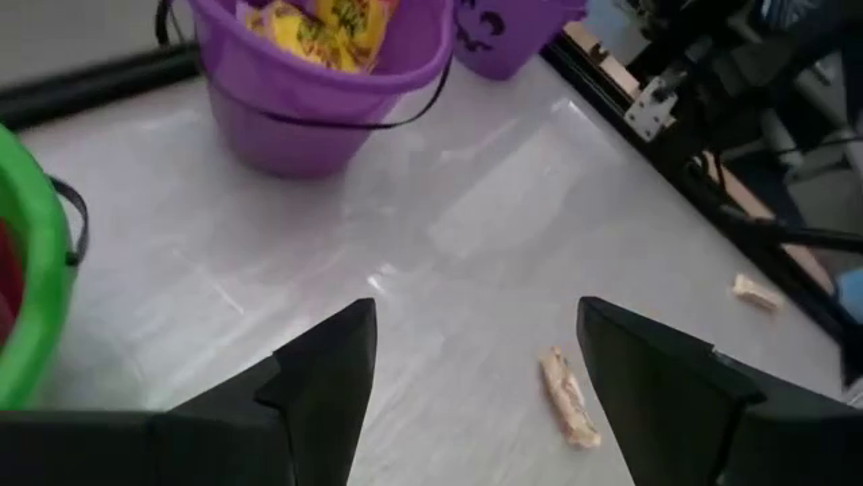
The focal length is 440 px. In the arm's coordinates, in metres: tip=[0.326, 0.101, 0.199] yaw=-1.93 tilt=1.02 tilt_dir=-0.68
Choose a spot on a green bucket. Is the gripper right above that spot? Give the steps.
Green bucket: pixel (31, 208)
Where the gripper would land: (300, 451)
Gap right in the image ≈ -0.120 m
Gap up in the image ≈ 0.040 m
Image right, in the arm's axes = (cos(yaw), sin(yaw)) = (cos(-1.93), sin(-1.93)) = (-0.352, -0.936)
Image up, in the arm's axes = (-sin(yaw), cos(yaw)) = (0.936, -0.352)
Move = gap right × image right + gap up × image up = -0.120 × (-0.352, -0.936) + 0.040 × (0.936, -0.352) = (0.080, 0.098) m
Target = tip + move = (0.326, 0.101) + (0.080, 0.098) = (0.406, 0.199) m
Distance to move = √(0.080² + 0.098²) = 0.127 m
Lined up (within 0.02 m)? 0.127 ≥ 0.02, so no
